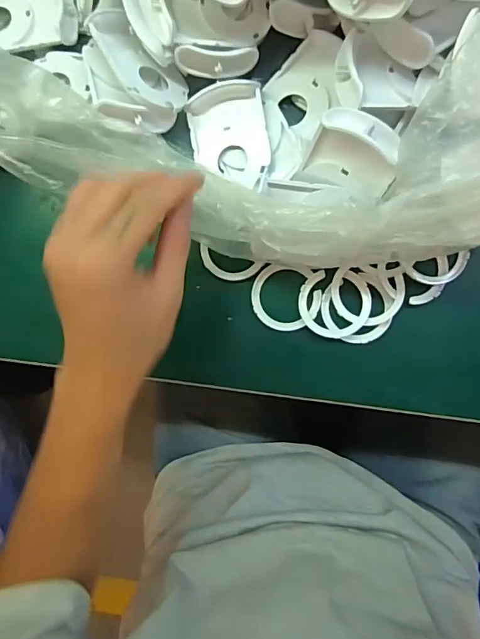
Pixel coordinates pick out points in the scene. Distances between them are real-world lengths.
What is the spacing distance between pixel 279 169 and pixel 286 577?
0.342m

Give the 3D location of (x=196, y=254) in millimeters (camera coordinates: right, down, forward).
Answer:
(-33, -49, 339)

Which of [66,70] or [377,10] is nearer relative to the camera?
[377,10]

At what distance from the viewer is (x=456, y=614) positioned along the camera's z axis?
1.379 ft

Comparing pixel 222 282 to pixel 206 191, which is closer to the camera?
pixel 206 191

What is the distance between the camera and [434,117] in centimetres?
23.9

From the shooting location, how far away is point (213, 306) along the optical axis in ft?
1.115

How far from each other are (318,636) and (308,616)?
0.048ft

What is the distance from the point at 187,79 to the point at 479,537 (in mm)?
522

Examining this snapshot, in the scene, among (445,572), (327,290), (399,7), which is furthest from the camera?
(445,572)

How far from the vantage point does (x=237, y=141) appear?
328 mm

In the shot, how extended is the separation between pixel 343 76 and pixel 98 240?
19.3 cm

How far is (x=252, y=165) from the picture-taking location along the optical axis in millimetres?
323

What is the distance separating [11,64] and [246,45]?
17.5cm

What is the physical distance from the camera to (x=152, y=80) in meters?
0.341

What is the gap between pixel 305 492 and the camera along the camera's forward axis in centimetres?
46.4

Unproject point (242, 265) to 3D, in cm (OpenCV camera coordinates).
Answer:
(0.2, -4.1, 33.4)

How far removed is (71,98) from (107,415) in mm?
214

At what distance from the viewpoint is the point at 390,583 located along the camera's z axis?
39.6 cm

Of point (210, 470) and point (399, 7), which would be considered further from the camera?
point (210, 470)

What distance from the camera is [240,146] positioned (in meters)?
0.328

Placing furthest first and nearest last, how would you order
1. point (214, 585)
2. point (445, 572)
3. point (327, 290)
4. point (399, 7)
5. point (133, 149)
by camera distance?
point (445, 572)
point (214, 585)
point (327, 290)
point (133, 149)
point (399, 7)

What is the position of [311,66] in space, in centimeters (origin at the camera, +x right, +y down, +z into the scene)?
(5.2, -18.4, 32.5)
